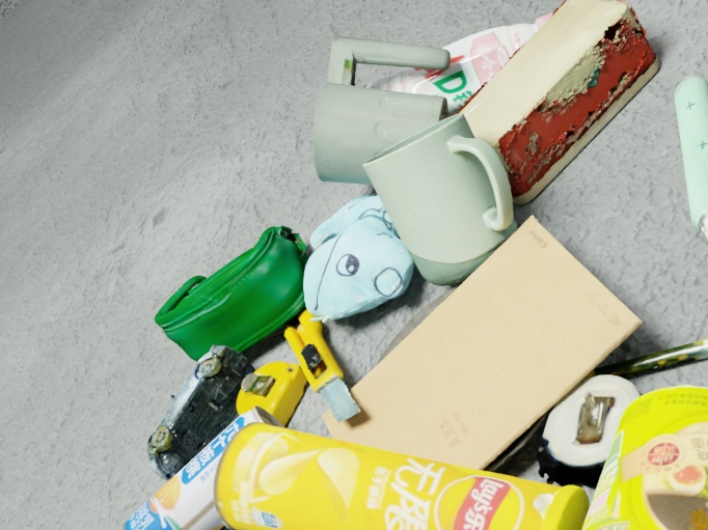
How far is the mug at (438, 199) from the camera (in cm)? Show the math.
Edge pixels: (398, 143), (469, 275)
Physical size ≈ 10.9 cm
Size in the image = √((469 − 398)² + (275 − 143)²) = 150 px
Focal length ≈ 950 px
Depth = focal length × physical size / size in the image = 950 × 10.9 / 150 = 69.0 cm
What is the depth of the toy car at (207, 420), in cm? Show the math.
Edge pixels: (240, 352), (159, 475)
Physical size ≈ 12.1 cm
Size in the image = √((240 − 159)² + (475 − 352)²) = 147 px
Depth = focal length × physical size / size in the image = 950 × 12.1 / 147 = 78.2 cm
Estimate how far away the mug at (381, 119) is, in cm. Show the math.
Edge pixels: (367, 40), (367, 184)
Physical size ≈ 12.3 cm
Size in the image = 184 − 40 = 144 px
Depth = focal length × physical size / size in the image = 950 × 12.3 / 144 = 81.1 cm
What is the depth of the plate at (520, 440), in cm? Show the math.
Edge pixels: (408, 320), (530, 446)
Physical size ≈ 12.0 cm
Size in the image = √((530 − 408)² + (446 − 320)²) = 175 px
Depth = focal length × physical size / size in the image = 950 × 12.0 / 175 = 65.1 cm
